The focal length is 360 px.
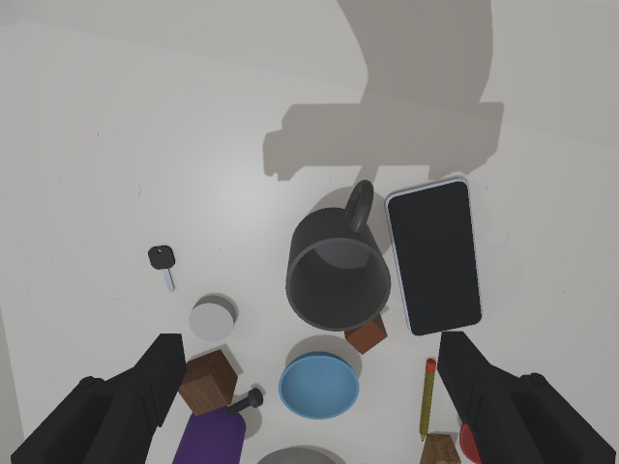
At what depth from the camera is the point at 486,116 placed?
0.29m

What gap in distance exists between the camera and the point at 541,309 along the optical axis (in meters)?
0.36

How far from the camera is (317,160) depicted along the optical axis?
30.6 cm

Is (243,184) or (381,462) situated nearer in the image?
(243,184)

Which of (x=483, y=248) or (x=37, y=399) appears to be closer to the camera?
(x=483, y=248)

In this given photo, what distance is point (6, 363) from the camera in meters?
1.21

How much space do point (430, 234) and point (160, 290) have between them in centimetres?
26.3

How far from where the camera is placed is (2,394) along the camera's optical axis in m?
1.26

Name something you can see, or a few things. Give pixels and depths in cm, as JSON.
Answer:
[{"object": "mug", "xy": [338, 269], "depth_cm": 33.7}, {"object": "phone", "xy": [435, 255], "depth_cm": 32.7}, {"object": "bowl", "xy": [318, 386], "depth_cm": 38.4}, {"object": "cube", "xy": [208, 383], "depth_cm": 33.9}, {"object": "key", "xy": [162, 262], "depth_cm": 33.6}, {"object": "block", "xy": [367, 334], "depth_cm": 32.4}]

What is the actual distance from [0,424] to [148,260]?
153.3 cm

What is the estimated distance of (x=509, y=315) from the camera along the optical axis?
35.8cm

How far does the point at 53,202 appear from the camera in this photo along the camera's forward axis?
320 mm

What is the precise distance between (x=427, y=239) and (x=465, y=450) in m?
0.25

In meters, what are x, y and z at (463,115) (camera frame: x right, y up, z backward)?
(0.127, 0.096, -0.294)

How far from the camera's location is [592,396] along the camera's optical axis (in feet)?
1.29

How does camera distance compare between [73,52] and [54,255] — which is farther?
[54,255]

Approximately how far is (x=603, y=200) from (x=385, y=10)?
252 millimetres

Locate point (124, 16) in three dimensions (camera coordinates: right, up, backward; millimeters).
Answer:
(-140, 163, -270)
